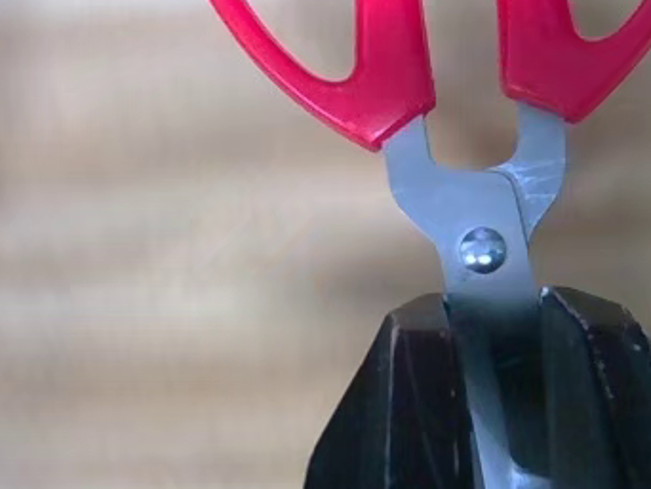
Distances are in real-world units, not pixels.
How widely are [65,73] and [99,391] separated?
0.07 metres

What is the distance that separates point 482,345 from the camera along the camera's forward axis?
0.314 feet

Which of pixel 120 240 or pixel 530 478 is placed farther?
pixel 120 240

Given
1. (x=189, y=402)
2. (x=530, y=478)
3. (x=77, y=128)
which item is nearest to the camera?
(x=530, y=478)

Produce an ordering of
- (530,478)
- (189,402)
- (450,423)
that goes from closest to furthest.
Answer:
(450,423) → (530,478) → (189,402)

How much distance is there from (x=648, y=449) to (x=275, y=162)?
0.11 meters

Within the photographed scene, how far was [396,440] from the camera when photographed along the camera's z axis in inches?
2.73

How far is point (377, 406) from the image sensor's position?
0.241 feet

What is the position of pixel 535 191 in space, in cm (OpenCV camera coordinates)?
(2.8, -0.7, 9.9)

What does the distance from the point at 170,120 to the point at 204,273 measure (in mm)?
37

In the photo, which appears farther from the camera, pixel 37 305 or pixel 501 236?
pixel 37 305

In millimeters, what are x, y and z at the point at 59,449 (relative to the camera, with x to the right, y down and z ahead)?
(-49, 39, 149)

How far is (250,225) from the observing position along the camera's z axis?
157mm

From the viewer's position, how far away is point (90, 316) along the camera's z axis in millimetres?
157

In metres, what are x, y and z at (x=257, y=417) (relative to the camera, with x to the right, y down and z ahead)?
(-0.012, 0.032, 0.143)

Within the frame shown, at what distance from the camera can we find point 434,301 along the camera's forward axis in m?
0.10

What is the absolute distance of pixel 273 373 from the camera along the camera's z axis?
0.477 feet

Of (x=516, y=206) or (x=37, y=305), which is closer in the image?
(x=516, y=206)

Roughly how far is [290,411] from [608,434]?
0.08 metres

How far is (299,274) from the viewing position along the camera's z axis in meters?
0.15

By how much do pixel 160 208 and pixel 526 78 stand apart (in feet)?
0.29

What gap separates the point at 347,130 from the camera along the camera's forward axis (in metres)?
0.10
